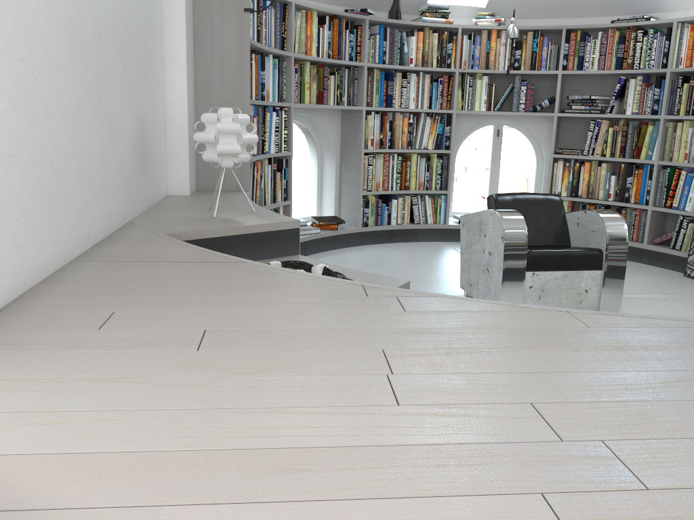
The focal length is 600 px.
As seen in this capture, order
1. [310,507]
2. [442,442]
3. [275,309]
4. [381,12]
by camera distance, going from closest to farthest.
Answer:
[310,507]
[442,442]
[275,309]
[381,12]

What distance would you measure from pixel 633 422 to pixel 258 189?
3635 millimetres

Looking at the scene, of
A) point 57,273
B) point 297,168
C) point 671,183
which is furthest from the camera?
point 297,168

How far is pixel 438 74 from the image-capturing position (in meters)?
5.93

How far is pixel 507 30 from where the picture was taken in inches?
208

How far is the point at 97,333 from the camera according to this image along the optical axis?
1366 millimetres

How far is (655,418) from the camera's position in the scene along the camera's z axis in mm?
1050

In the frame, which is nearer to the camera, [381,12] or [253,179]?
[253,179]

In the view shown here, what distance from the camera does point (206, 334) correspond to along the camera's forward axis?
4.52 ft

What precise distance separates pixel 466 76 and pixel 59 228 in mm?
4610

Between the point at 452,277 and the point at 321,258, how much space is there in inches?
44.6

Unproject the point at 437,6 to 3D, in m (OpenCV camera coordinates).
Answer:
(0.83, -2.16, 5.51)

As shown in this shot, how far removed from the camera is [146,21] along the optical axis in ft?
9.92

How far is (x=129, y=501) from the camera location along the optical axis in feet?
2.57

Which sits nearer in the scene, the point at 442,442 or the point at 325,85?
the point at 442,442

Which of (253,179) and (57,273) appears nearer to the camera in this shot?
(57,273)

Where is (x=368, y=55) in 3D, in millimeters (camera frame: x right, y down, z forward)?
(192, -1674, 5399)

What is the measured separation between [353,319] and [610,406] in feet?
2.09

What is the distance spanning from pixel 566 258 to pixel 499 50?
2753mm

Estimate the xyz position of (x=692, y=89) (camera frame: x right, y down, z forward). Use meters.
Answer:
(2.80, -1.24, 4.87)

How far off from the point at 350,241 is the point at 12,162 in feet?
13.5

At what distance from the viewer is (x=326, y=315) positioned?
5.03ft

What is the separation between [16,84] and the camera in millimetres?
1592
